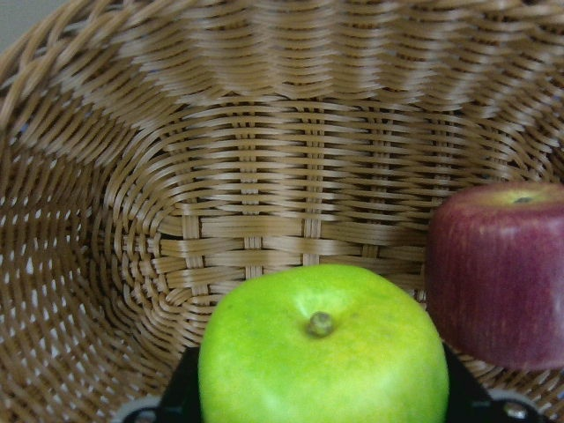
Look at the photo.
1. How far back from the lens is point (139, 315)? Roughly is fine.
About 8 inches.
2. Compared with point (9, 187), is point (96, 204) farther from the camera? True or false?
True.
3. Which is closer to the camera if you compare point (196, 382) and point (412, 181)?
Point (196, 382).
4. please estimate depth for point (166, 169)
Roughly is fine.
About 8 inches.
